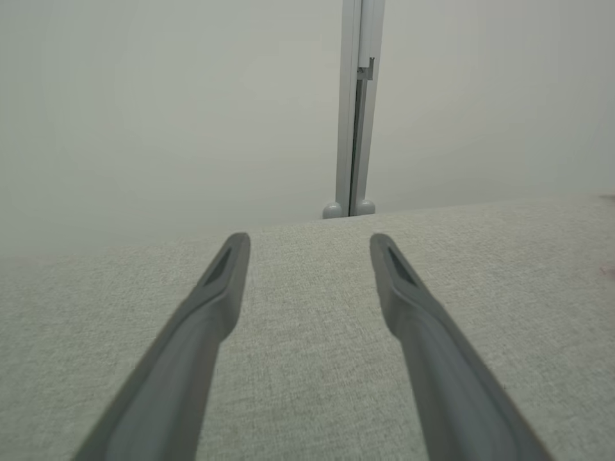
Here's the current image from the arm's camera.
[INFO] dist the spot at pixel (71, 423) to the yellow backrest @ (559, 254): no yellow backrest in this image
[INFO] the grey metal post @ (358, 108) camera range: 573 millimeters
